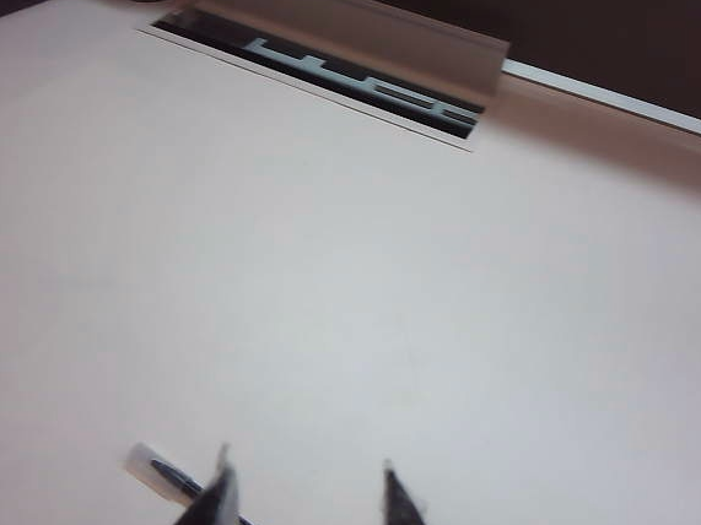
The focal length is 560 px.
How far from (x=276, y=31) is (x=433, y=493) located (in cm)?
52.9

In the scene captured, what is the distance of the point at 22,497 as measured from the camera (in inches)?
11.44

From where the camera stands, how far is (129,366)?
0.34 meters

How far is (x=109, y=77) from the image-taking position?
549mm

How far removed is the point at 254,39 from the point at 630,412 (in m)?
0.52

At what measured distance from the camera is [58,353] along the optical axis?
347 millimetres

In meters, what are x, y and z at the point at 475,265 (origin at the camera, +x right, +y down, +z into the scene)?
(0.095, 0.002, 0.423)

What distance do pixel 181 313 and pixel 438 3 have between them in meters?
0.42

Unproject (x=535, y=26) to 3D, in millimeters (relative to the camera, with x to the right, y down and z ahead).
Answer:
(185, -236, 557)

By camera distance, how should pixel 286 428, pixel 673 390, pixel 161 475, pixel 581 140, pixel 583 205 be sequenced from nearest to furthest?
pixel 161 475 < pixel 286 428 < pixel 673 390 < pixel 583 205 < pixel 581 140

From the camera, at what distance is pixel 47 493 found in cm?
29.3

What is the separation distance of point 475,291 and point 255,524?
0.21 meters

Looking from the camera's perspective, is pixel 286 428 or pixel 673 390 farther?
pixel 673 390

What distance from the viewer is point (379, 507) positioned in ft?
0.99

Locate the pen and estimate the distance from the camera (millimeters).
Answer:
[178, 483], 298 millimeters

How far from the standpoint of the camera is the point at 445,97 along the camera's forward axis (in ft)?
1.89

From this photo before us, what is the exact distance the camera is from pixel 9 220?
1.367 feet
